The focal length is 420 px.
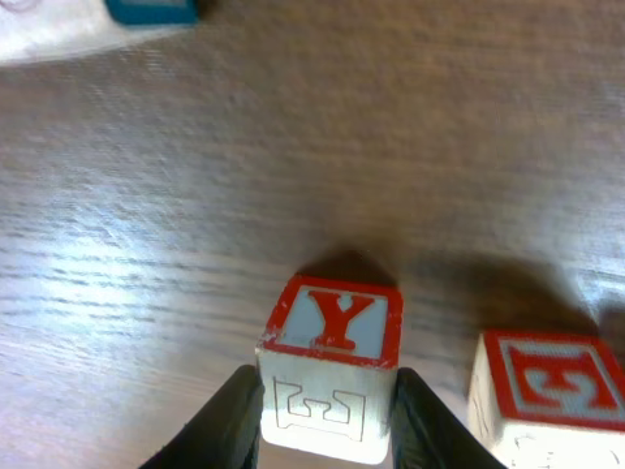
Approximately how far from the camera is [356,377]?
3.42 inches

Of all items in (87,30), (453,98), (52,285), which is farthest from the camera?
(52,285)

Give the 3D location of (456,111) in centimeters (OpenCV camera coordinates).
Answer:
(3.0, -2.5, 8.6)

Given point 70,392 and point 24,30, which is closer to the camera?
point 24,30

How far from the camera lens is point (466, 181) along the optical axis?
0.092 meters

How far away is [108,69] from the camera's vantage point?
0.322 ft

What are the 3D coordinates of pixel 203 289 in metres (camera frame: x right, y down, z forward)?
(-0.031, 0.016, 0.123)

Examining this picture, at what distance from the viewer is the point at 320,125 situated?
0.307 ft

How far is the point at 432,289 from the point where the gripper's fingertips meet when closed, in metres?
0.037

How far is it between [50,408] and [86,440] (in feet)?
0.066

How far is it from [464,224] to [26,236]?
125mm

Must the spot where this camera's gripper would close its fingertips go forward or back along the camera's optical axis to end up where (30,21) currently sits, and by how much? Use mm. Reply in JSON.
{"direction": "back", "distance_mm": 30}

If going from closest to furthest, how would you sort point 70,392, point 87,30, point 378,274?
1. point 87,30
2. point 378,274
3. point 70,392

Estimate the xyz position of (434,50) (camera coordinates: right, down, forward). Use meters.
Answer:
(0.024, -0.036, 0.082)

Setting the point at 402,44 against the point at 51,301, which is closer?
the point at 402,44

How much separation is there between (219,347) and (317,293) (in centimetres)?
4.6

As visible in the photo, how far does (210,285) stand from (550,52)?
99 millimetres

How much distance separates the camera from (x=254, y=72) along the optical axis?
0.300ft

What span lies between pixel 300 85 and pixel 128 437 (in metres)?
0.151

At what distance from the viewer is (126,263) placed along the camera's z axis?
12.5cm

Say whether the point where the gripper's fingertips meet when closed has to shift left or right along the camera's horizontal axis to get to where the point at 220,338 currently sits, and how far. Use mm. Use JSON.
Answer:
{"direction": "left", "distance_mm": 31}

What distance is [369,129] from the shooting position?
9.2cm

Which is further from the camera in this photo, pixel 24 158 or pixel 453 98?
pixel 24 158

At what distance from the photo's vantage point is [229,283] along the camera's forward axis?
11.9 centimetres

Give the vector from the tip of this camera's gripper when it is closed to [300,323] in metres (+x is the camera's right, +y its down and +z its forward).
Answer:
(-0.005, -0.014, 0.001)

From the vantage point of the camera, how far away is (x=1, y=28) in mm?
66
